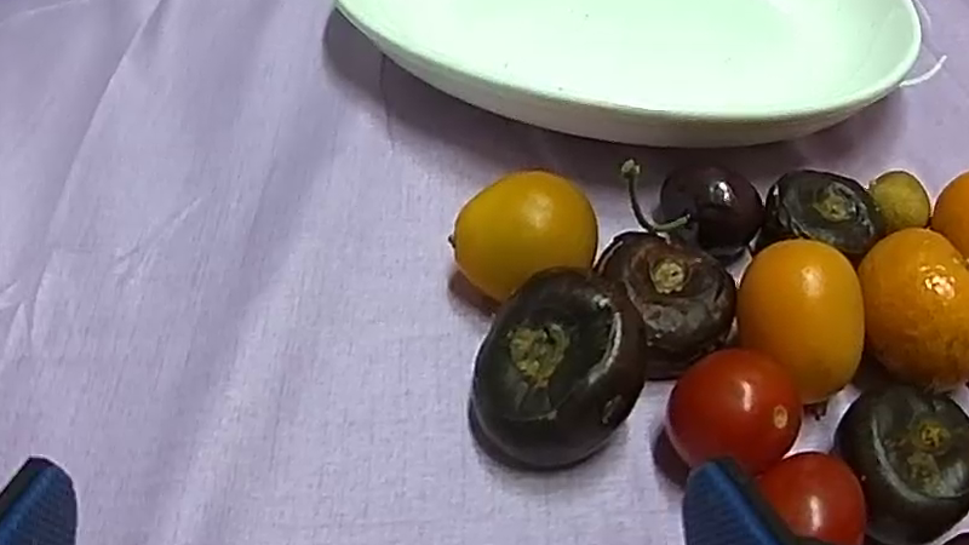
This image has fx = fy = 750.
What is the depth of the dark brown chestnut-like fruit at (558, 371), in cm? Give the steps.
Physical size ≈ 4.6 cm
Opposite edges: (513, 462), (605, 279)
Size in the image = √((605 - 513)² + (462 - 279)²) = 205 px
Distance from the camera = focal length · physical size / size in the image = 750 · 4.6 / 205 = 16.8 cm
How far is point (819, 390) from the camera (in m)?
0.153
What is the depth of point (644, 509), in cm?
15.4
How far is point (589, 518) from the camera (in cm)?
15.5
